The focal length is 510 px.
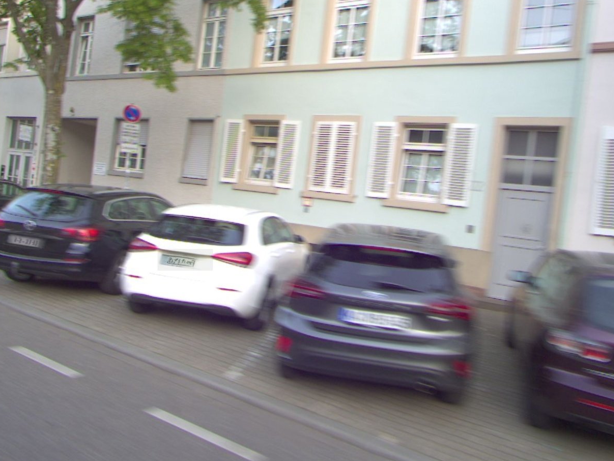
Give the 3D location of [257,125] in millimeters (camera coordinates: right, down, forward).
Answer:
(-1290, -2619, 13293)

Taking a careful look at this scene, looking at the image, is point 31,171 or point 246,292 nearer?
point 246,292

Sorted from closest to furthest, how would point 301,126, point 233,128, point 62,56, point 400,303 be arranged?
point 400,303 → point 62,56 → point 301,126 → point 233,128

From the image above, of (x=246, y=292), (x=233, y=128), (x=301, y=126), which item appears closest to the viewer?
(x=246, y=292)

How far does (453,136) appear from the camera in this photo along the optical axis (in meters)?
10.2

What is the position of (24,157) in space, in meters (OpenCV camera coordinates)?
(-10.50, -2.62, 19.43)

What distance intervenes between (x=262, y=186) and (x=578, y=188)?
731 centimetres

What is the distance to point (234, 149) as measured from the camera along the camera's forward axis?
13.3 meters

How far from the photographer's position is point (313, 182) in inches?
475

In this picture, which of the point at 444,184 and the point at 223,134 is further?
the point at 223,134

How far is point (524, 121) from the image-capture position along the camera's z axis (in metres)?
9.47

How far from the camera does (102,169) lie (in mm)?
16408

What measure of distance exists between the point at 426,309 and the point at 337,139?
809 cm

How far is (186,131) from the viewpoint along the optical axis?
14505mm

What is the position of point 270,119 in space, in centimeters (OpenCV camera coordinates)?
(-91, -270, 1285)

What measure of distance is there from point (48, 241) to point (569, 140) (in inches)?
337

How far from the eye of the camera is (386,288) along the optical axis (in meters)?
4.12

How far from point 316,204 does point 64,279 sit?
6335 mm

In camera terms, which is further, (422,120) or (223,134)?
(223,134)

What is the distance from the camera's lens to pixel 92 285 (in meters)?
8.07

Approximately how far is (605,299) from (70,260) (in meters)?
6.15

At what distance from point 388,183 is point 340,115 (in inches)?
79.4

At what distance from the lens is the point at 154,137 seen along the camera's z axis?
1513 cm
